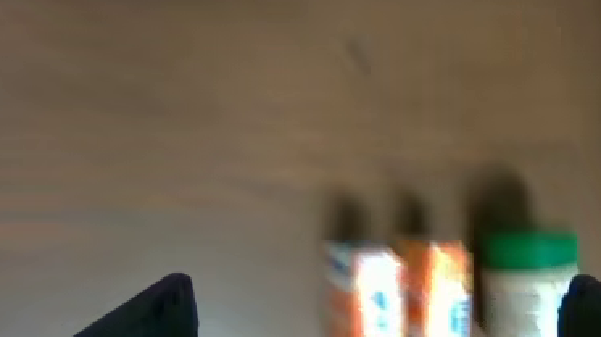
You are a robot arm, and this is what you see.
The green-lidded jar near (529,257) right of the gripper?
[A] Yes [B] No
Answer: [A]
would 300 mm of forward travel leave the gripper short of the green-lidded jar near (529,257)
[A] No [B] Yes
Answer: [A]
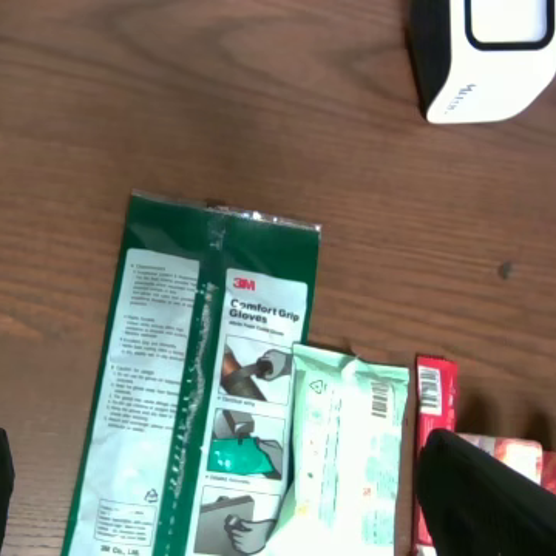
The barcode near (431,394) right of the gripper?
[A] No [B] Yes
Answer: [B]
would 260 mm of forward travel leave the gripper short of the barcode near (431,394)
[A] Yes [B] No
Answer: [B]
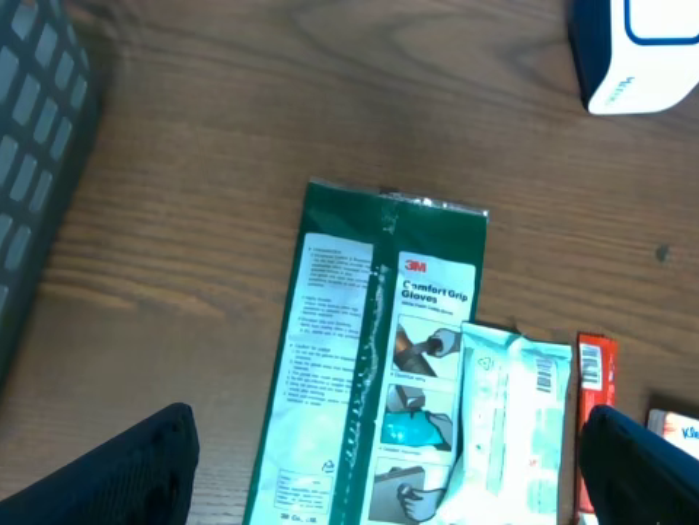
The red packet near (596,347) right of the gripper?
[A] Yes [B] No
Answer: [A]
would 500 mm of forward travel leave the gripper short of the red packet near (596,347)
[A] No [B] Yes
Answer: [A]
